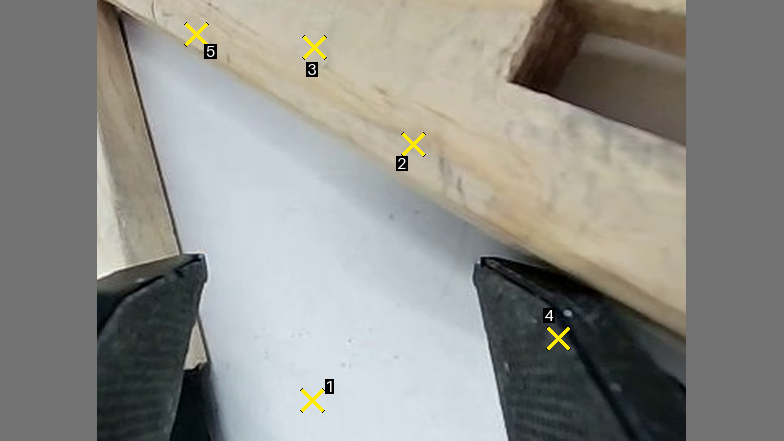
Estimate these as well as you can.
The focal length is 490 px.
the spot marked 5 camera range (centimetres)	11
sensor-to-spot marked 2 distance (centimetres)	8
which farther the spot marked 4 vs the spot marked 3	spot marked 3
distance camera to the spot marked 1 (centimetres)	12
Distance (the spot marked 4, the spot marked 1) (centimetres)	7
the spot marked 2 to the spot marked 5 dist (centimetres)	6
